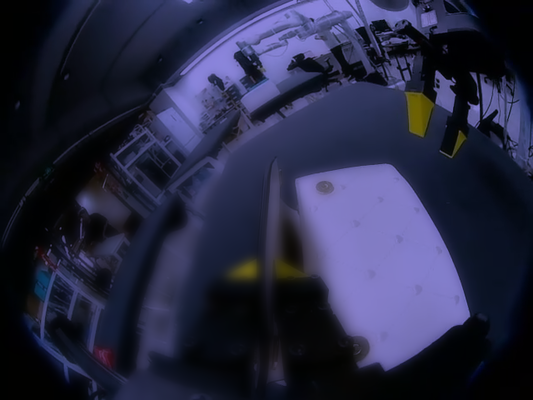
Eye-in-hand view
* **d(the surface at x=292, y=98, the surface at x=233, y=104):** 4.01m.
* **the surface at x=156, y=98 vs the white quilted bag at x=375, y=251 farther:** The surface at x=156, y=98.
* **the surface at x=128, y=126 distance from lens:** 3.41m.
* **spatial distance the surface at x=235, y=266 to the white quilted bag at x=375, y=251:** 0.25m.
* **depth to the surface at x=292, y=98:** 1.27m.
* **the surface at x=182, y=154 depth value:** 3.94m.
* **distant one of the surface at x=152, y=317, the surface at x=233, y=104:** The surface at x=233, y=104.
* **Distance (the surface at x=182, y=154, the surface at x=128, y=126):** 1.97m.
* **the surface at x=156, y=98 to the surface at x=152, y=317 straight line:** 5.86m.
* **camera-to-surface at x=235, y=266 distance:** 0.30m.
